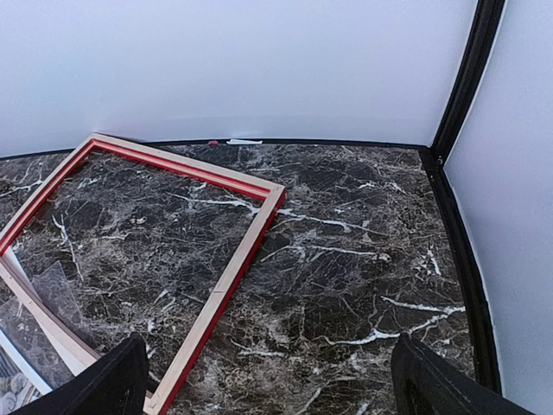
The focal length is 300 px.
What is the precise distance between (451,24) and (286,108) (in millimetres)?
310

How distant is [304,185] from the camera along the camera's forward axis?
443 millimetres

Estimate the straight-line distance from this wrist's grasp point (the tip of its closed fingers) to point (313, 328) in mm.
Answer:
237

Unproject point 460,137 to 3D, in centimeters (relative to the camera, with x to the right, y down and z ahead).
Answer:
(34.9, -12.8, 45.2)

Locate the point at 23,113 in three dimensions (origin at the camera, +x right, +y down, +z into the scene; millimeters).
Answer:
(-550, -212, 484)

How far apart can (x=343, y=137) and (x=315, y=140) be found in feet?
0.169

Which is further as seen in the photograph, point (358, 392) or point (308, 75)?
point (308, 75)

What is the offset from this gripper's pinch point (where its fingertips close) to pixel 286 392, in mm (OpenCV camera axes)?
(18, 140, 175)

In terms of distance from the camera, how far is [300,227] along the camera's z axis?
0.396 meters

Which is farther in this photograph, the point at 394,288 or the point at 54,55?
the point at 54,55

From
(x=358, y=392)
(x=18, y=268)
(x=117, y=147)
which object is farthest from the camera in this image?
(x=117, y=147)

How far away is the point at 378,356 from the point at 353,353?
0.028 meters

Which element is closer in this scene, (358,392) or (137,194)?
(358,392)

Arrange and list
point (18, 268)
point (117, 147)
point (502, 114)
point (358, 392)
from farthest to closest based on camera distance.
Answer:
point (117, 147) → point (18, 268) → point (502, 114) → point (358, 392)

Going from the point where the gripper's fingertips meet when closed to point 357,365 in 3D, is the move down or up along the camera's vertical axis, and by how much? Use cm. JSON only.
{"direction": "down", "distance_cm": 11.8}

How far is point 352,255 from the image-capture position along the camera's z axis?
1.199ft

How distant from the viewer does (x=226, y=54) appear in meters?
0.409

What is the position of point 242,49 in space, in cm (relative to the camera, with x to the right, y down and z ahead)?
(-4.0, -23.9, 40.2)

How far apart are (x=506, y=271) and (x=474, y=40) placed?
13.45 inches

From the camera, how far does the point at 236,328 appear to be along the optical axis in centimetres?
31.5

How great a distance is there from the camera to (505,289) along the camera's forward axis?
298mm

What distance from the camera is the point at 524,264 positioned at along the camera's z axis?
271mm

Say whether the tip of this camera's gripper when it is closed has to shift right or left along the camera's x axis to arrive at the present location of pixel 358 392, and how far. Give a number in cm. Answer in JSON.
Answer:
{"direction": "right", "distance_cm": 9.4}

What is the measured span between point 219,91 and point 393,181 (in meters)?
0.319

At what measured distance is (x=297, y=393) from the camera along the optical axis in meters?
0.266

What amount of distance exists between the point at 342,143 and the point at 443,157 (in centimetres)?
21.5

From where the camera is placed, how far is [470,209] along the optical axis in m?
0.414
